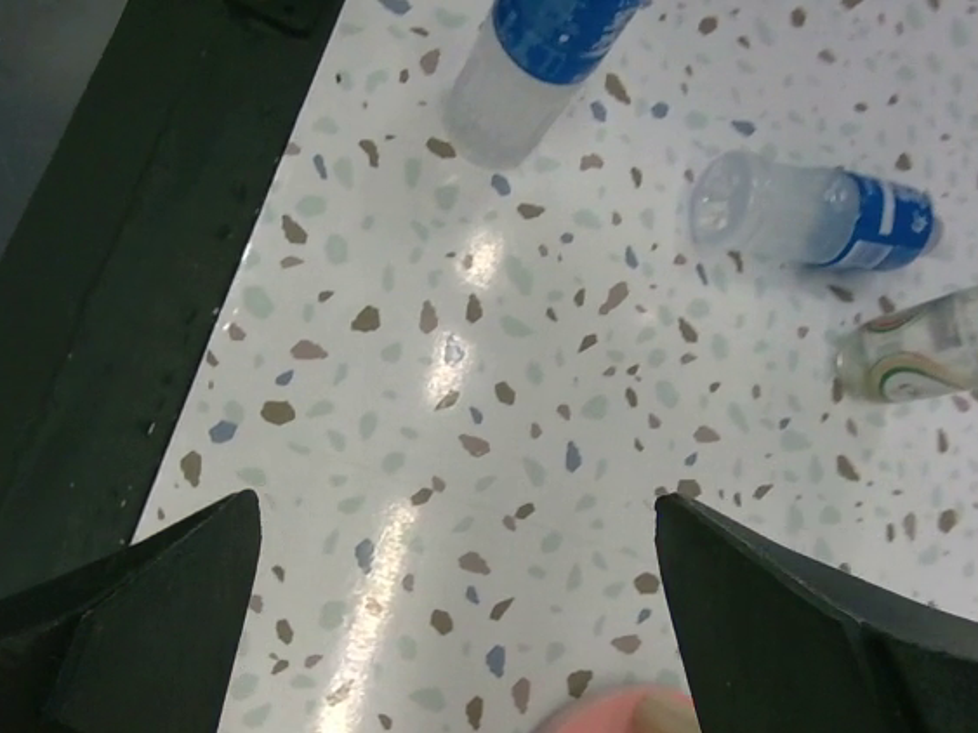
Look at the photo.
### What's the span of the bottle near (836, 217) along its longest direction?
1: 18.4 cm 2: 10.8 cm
1: 18.4 cm

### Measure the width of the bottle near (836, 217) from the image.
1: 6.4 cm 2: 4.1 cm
1: 6.4 cm

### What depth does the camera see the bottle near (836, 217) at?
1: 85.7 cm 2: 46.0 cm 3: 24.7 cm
2: 46.0 cm

